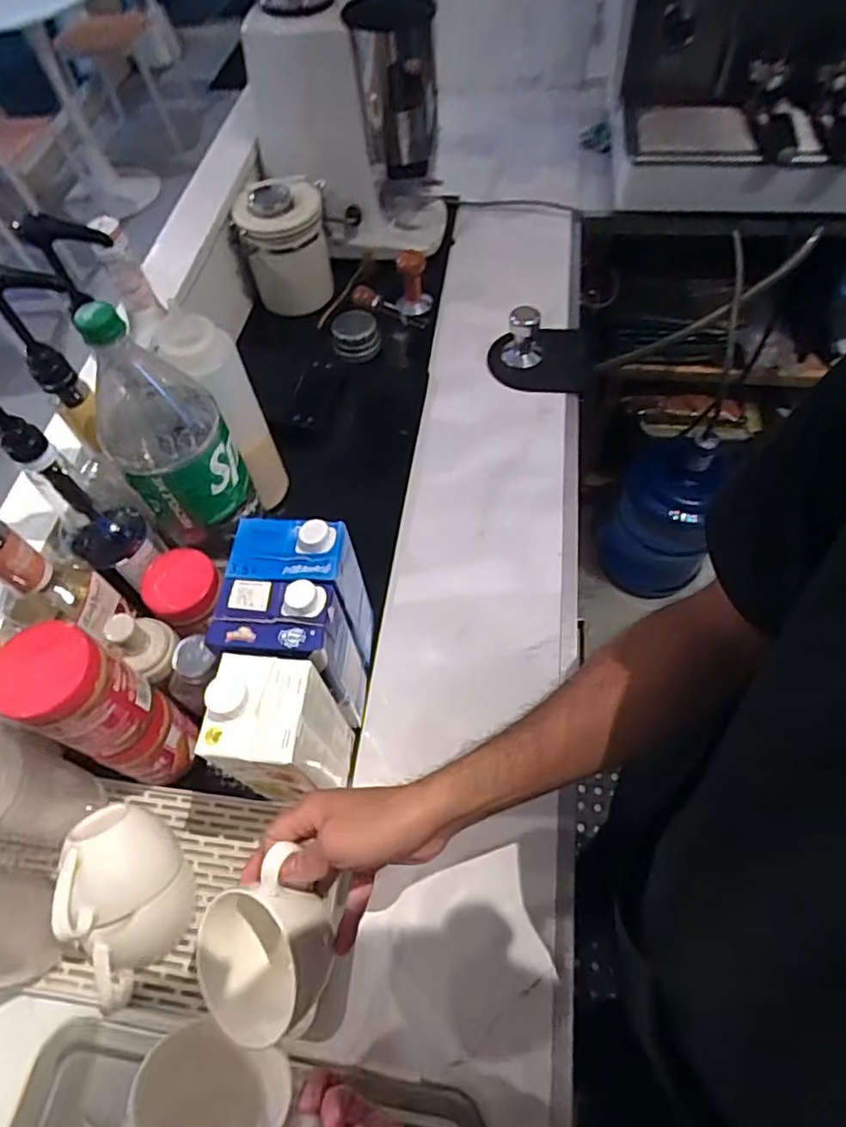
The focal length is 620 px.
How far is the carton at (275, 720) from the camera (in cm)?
53.2
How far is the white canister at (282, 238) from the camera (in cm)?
92.9
